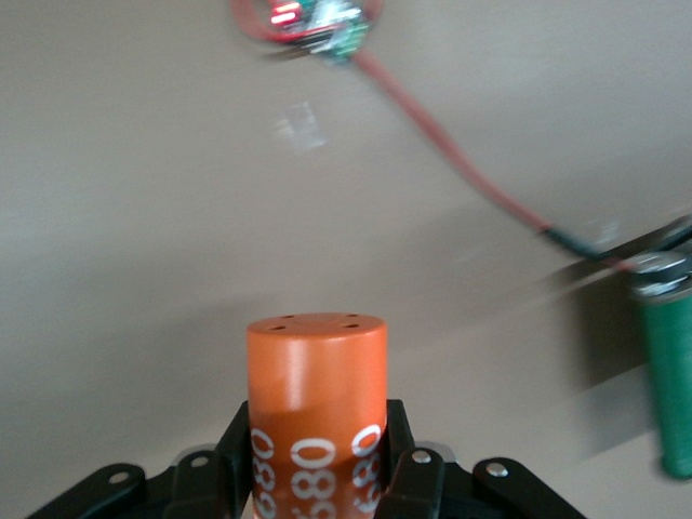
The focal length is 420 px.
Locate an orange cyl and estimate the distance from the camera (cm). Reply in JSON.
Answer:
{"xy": [318, 411], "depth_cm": 11.8}

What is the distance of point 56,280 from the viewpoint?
0.842ft

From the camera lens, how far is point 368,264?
29.9cm

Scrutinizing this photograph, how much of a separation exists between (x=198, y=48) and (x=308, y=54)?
2.60 inches

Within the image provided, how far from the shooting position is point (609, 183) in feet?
1.075

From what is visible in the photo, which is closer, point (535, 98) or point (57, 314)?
point (57, 314)

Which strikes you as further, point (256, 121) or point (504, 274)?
point (504, 274)

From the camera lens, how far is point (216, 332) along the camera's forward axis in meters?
0.285

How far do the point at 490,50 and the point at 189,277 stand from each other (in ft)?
0.838

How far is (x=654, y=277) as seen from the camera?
0.900 ft

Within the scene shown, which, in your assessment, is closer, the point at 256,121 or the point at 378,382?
the point at 378,382

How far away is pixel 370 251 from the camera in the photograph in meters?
0.297

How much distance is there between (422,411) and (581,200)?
0.681 ft

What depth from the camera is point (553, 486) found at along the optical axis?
0.379 meters

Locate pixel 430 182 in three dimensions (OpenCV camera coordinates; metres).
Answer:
(0.058, -0.058, 0.296)

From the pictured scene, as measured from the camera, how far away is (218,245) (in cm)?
27.4

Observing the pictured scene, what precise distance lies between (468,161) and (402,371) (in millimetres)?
164

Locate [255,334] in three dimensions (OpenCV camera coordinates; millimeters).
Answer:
(-28, 21, 125)
